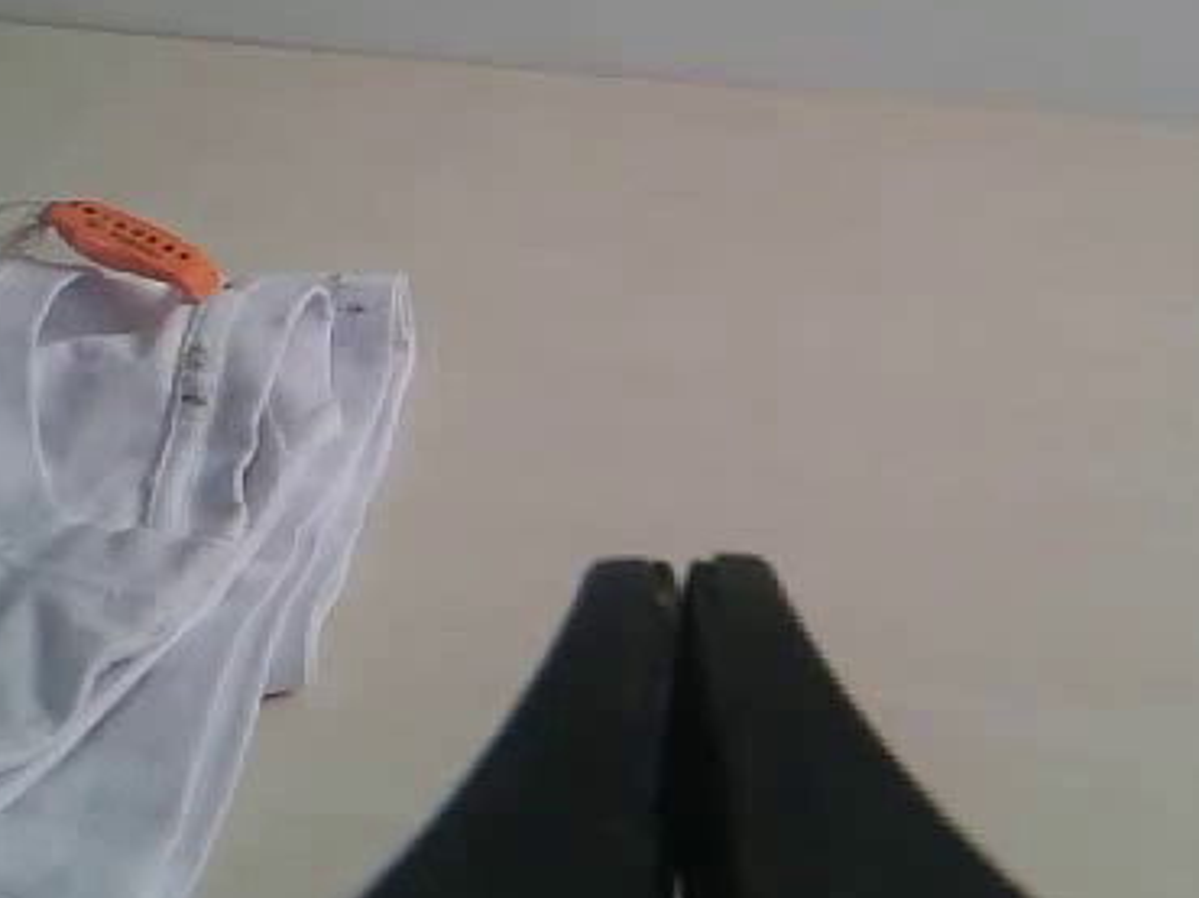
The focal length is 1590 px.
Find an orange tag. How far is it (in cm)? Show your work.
Pixel: (115, 238)
Endpoints: (43, 210), (220, 281)
Size in pixels = sqrt((220 - 43)**2 + (281 - 210)**2) = 191 px
True size ~ 5.4 cm
Depth = focal length * true size / size in pixels = 1590 * 5.4 / 191 = 45.0 cm
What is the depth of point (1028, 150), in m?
0.65
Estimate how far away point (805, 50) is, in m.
0.68
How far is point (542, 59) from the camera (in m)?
0.69
